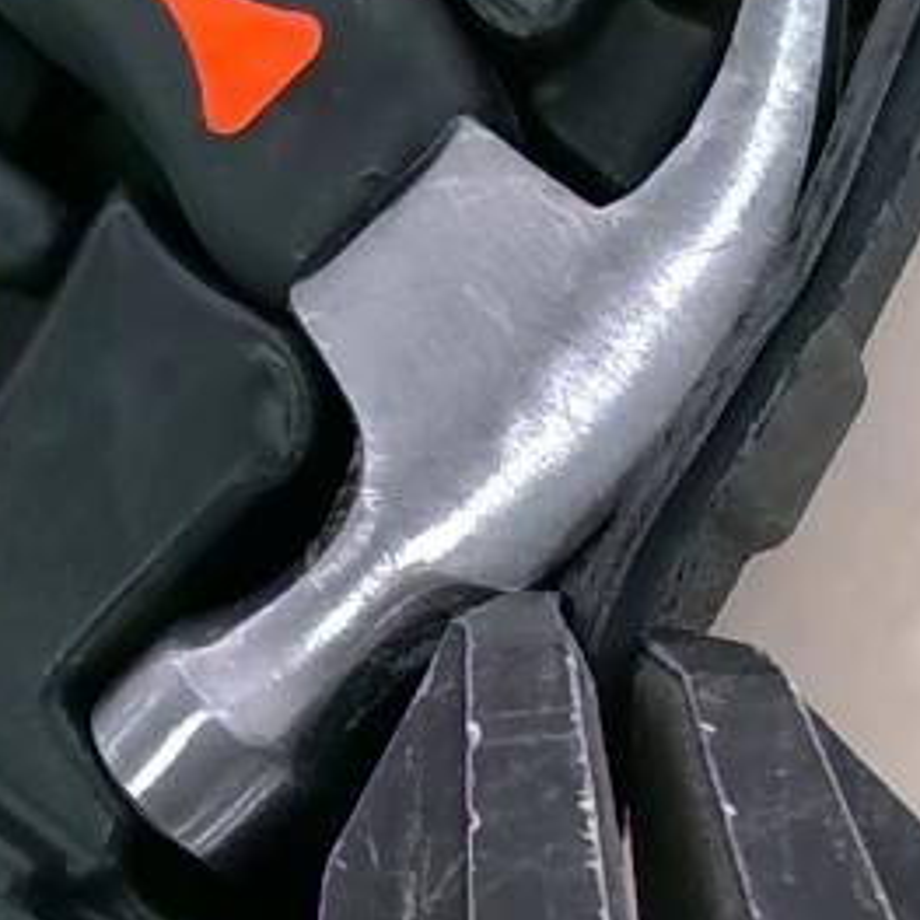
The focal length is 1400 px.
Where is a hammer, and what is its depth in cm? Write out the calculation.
Location: (515, 344)
Edge pixels: (110, 768), (826, 26)
Span in the image = sqrt((826 - 110)^2 + (768 - 26)^2) = 1031 px
True span ≈ 8.0 cm
Depth = focal length * true span / span in the image = 1400 * 8.0 / 1031 = 10.9 cm
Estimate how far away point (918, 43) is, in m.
0.101
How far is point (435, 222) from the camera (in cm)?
11.2
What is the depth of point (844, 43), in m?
0.105
